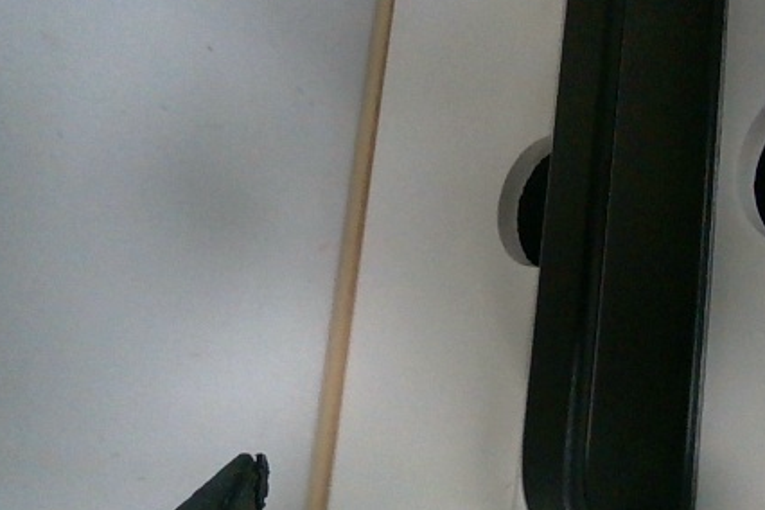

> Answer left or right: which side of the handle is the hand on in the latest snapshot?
left
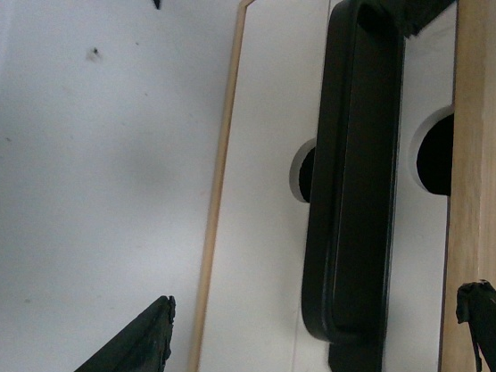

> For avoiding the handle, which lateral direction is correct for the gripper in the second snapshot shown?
left
